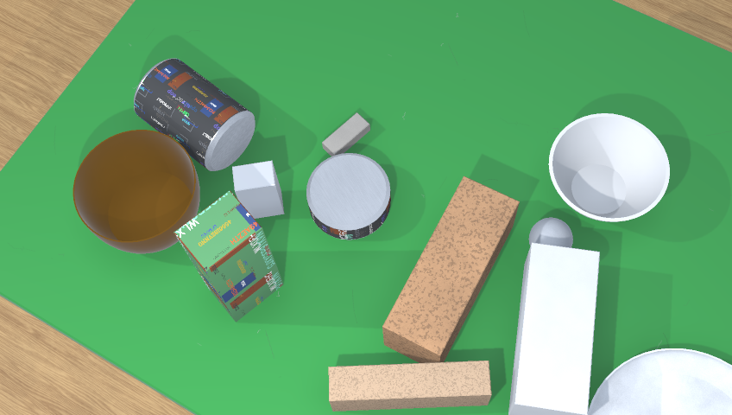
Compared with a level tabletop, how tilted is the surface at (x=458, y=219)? around 0°
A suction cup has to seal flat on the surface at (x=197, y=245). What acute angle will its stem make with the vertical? around 0°
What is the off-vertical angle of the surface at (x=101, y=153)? around 3°
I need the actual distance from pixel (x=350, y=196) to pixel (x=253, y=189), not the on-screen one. around 10.0 centimetres
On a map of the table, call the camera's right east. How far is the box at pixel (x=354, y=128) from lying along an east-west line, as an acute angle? around 43°
